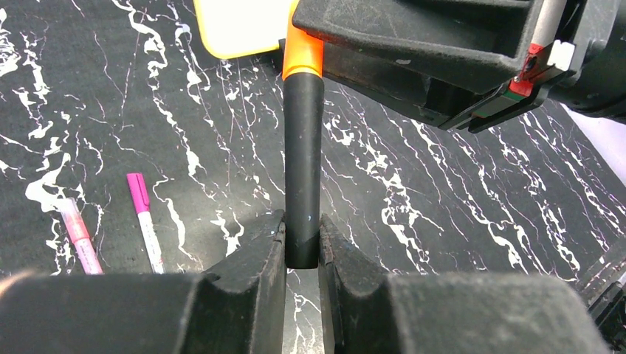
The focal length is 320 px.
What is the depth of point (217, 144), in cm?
34.9
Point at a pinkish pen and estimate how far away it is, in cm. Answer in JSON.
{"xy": [66, 206], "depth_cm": 26.7}
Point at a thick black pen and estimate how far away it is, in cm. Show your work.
Location: (303, 88)
Endpoints: (302, 31), (305, 268)
Span in pixels = sqrt((305 - 302)^2 + (268 - 31)^2) = 237 px
Physical span ≈ 9.1 cm
Distance = focal length * physical span / span in pixels = 320 * 9.1 / 237 = 12.3 cm
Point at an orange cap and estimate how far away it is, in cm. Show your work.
Location: (303, 60)
Endpoints: (285, 39), (322, 41)
Span in pixels = sqrt((322 - 285)^2 + (41 - 39)^2) = 37 px
Physical span ≈ 1.4 cm
Distance = focal length * physical span / span in pixels = 320 * 1.4 / 37 = 12.1 cm
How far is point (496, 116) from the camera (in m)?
0.137
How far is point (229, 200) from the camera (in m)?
0.328
